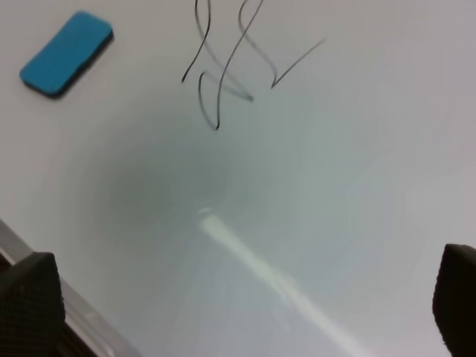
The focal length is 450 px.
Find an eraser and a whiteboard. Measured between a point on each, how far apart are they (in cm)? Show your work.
Eraser: at (53, 70), depth ≈ 50.2 cm
Whiteboard: at (286, 232), depth ≈ 45.4 cm
Offset across the image ≈ 30.5 cm
Depth offset = 50.2 - 45.4 = 4.8 cm
Straight-line distance = √(offset across the image² + depth offset²) = √(30.5² + 4.8²) = 30.9 cm
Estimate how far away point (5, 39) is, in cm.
53.0
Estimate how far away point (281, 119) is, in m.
0.51
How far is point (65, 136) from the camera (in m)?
0.48
